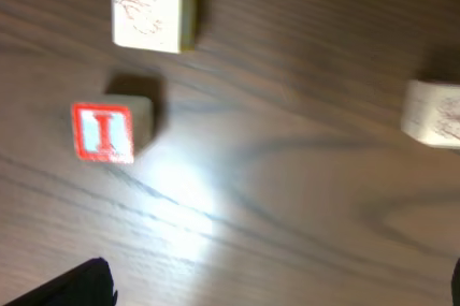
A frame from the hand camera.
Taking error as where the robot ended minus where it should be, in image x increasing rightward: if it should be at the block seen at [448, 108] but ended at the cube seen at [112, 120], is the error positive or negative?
Negative

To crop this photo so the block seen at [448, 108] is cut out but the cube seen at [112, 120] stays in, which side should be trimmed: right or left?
Right

